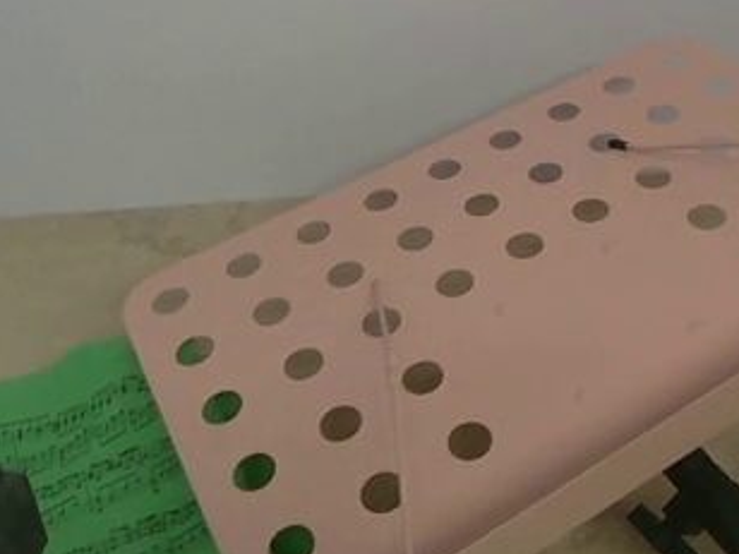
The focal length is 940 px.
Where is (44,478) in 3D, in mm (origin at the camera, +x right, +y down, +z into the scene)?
(-159, 98, 488)

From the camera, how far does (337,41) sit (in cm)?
62.7

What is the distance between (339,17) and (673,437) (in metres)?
0.38

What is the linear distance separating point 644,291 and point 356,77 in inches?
11.72

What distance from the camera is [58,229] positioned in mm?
658

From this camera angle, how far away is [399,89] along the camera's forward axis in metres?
0.66

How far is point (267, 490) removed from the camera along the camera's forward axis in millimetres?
397

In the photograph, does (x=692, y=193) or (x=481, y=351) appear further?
(x=692, y=193)

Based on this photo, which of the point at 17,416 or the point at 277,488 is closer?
the point at 277,488

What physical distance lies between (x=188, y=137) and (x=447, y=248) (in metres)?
0.25

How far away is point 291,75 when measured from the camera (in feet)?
2.09

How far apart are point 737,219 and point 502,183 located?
13.0cm

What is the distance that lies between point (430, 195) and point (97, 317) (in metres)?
0.22

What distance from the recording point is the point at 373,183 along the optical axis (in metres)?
0.55

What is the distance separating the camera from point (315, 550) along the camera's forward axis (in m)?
0.37

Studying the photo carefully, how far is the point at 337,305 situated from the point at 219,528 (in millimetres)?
128

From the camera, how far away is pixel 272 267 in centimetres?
51.3

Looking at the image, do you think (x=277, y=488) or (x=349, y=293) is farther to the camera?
(x=349, y=293)

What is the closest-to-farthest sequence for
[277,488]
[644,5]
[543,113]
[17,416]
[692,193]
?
[277,488]
[692,193]
[17,416]
[543,113]
[644,5]

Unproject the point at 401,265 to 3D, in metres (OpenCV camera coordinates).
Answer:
(0.017, -0.007, 0.486)

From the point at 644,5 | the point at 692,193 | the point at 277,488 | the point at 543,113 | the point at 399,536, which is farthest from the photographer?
the point at 644,5

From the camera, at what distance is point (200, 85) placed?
629 millimetres

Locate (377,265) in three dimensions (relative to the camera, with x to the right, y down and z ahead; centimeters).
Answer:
(0.5, -0.7, 49.1)
